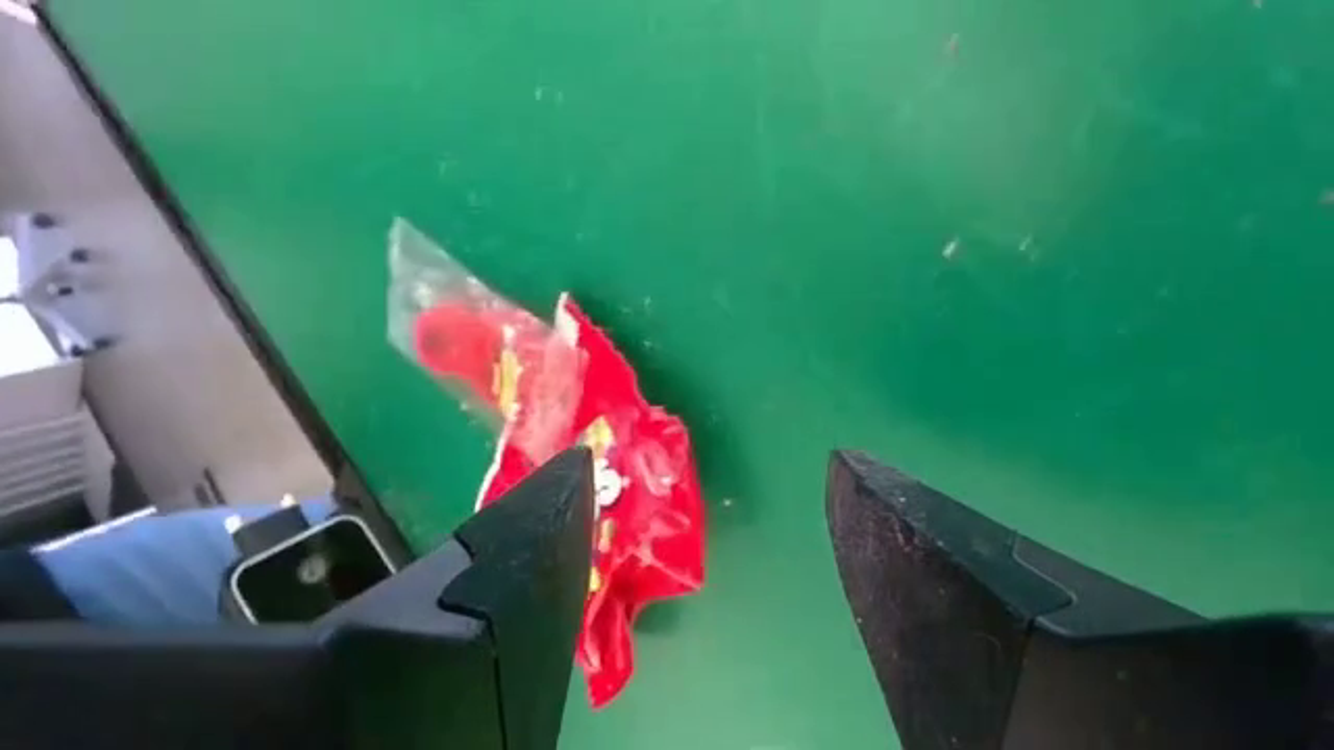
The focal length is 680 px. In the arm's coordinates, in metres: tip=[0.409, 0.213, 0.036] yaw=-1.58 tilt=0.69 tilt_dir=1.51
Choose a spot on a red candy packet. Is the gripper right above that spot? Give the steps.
Red candy packet: pixel (549, 376)
Spot straight below the gripper: (817, 427)
Gap right in the picture ≈ -0.060 m
Gap up in the picture ≈ 0.000 m
Picture right, in the arm's axes = (cos(yaw), sin(yaw)) = (cos(-1.58), sin(-1.58)) = (-0.009, -1.000)
Picture up, in the arm's axes = (-sin(yaw), cos(yaw)) = (1.000, -0.009)
Move = gap right × picture right + gap up × picture up = -0.060 × (-0.009, -1.000) + 0.000 × (1.000, -0.009) = (0.001, 0.060) m
Goal = tip + move = (0.409, 0.213) + (0.001, 0.060) = (0.410, 0.273) m
Distance to move = √(0.001² + 0.060²) = 0.060 m
Lined up (within 0.02 m)? 0.060 ≥ 0.02, so no
